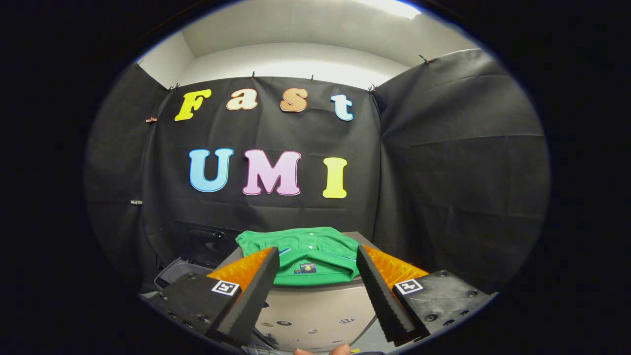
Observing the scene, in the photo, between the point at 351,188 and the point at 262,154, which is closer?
the point at 262,154

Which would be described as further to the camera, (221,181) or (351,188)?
(351,188)

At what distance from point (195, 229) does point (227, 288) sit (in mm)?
649

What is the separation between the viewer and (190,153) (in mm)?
789

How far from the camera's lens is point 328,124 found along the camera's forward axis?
1.065 metres

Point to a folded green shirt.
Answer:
(305, 254)

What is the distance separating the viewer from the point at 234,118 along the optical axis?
887 millimetres

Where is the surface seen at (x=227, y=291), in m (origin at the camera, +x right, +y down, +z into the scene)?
(-0.049, 0.065, 0.056)

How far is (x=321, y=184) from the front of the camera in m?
1.048

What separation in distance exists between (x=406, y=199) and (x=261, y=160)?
94.2 centimetres

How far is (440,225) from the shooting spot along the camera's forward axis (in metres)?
0.624

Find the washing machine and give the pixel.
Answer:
(179,271)

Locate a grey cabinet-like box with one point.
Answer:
(315, 308)

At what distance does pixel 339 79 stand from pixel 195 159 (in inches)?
50.95

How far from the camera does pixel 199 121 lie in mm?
803

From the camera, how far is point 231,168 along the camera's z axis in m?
0.887

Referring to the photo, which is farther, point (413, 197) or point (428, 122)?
point (413, 197)

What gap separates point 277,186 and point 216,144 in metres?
0.520

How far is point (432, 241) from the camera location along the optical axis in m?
0.667

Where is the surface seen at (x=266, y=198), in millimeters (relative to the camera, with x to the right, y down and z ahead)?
(-322, 102, 945)
